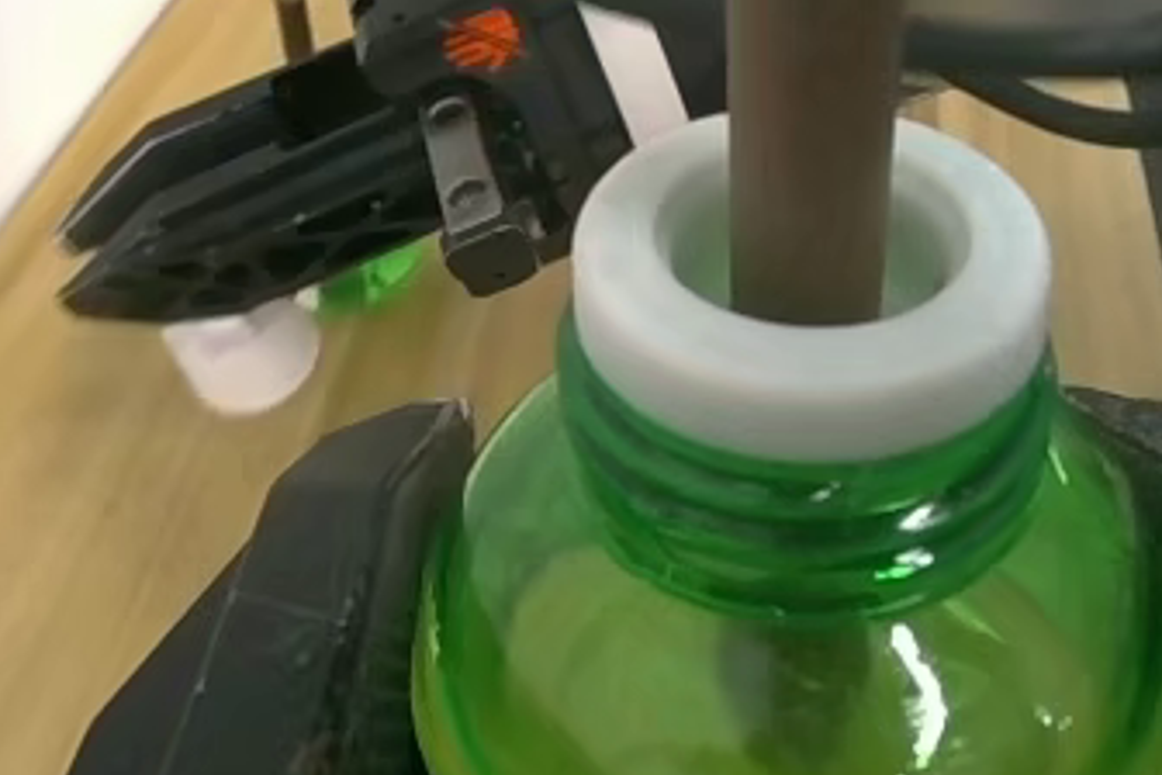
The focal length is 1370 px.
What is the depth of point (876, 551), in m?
0.062
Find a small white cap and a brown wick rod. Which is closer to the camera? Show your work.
Small white cap: pixel (247, 361), depth ≈ 28.2 cm
Brown wick rod: pixel (814, 264), depth ≈ 6.4 cm
Depths: 6.4 < 28.2
Answer: brown wick rod
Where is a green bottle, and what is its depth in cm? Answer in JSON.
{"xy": [800, 672], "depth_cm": 6.5}
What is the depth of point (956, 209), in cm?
6.7
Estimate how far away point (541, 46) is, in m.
0.206
